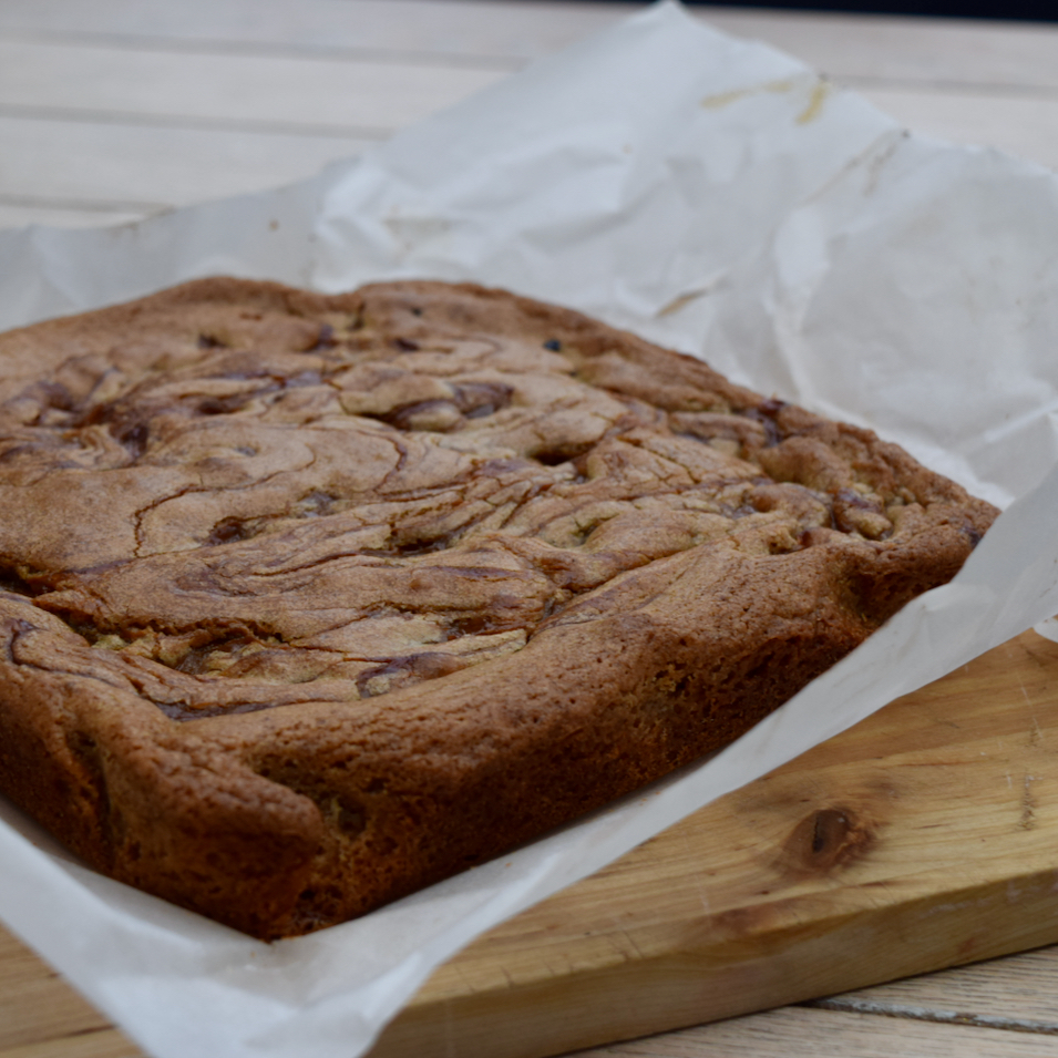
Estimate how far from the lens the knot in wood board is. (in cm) 41.8
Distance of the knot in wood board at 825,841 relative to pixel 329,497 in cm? 14.1
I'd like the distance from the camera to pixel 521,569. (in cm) 45.7
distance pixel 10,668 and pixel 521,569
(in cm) 11.4
